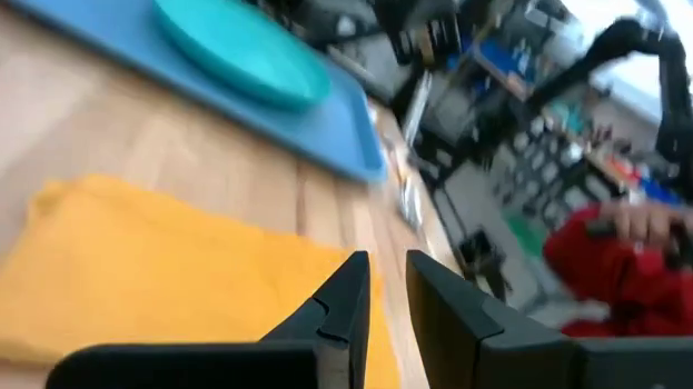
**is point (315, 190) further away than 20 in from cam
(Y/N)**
N

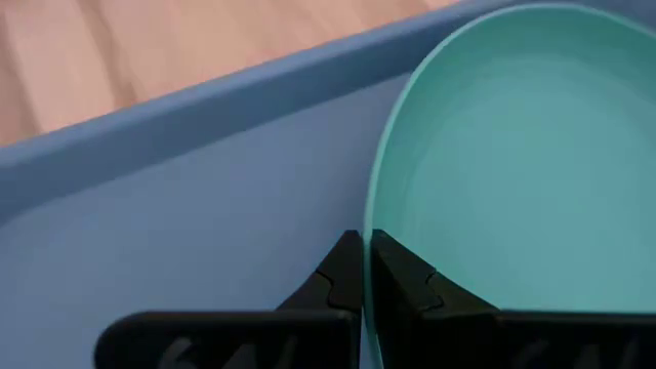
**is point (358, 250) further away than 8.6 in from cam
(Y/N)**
N

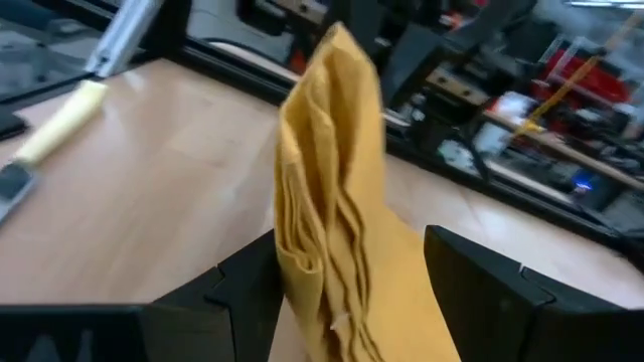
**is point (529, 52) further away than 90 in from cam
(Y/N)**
Y

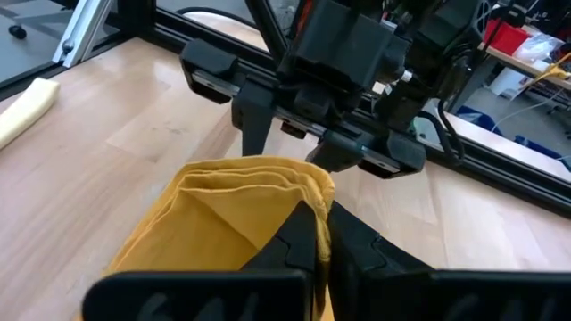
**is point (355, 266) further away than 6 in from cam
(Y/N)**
N

